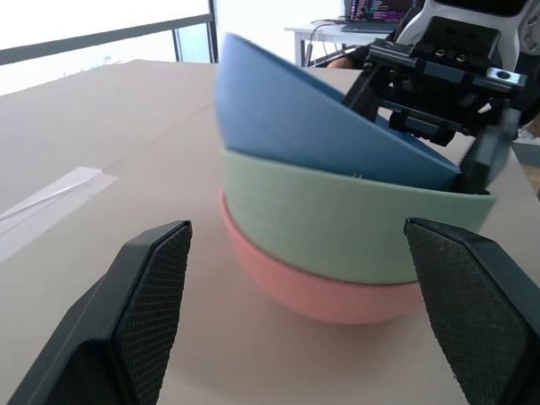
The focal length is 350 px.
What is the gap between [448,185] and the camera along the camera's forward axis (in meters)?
0.140

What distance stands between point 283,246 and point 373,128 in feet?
0.199

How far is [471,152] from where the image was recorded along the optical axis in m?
0.150

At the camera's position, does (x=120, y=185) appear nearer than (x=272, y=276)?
No

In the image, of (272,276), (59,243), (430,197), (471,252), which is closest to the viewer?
(471,252)

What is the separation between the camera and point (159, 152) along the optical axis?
40.0 centimetres

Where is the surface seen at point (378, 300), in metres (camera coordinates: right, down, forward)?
(0.048, 0.044, 0.157)

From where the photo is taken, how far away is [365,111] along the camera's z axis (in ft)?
0.636

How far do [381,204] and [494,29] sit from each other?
133mm

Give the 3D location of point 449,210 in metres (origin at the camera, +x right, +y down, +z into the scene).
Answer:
(0.064, 0.003, 0.126)

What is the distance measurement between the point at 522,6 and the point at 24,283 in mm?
339

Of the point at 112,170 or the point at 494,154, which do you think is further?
the point at 112,170

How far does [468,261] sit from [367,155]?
6.7 centimetres

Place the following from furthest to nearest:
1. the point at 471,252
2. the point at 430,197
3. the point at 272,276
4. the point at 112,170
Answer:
the point at 112,170
the point at 272,276
the point at 430,197
the point at 471,252

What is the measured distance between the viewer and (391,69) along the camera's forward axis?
190 millimetres

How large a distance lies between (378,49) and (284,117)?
0.089 metres

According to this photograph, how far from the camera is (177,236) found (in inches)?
3.56

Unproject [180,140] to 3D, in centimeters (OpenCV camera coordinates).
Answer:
(-10.9, -7.6, 42.8)

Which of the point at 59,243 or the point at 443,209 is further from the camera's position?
the point at 59,243

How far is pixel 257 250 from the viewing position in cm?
16.2

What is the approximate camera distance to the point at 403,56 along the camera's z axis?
184 millimetres

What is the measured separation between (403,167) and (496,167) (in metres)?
0.047

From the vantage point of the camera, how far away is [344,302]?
6.28 inches
